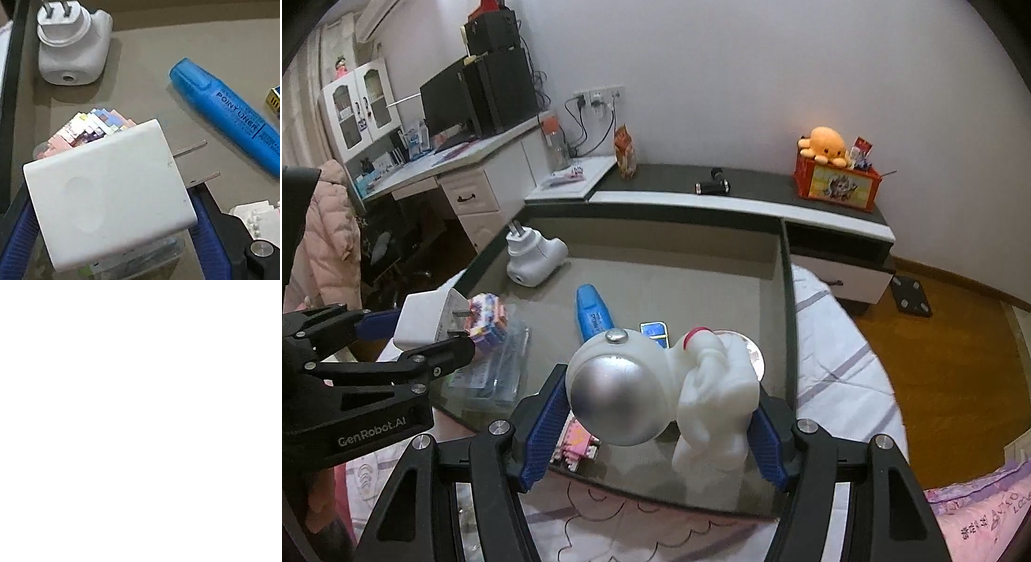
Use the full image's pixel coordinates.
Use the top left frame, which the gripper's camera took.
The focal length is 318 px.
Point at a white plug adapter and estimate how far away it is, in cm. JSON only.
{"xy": [70, 45], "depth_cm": 20.3}
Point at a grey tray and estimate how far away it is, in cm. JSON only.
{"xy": [11, 86], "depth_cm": 18.2}
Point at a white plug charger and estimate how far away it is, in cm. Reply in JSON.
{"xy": [108, 195], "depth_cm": 9.5}
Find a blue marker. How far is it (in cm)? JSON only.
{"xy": [232, 117], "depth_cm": 19.0}
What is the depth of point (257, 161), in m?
0.18
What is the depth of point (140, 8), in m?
0.26
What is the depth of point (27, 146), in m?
0.19
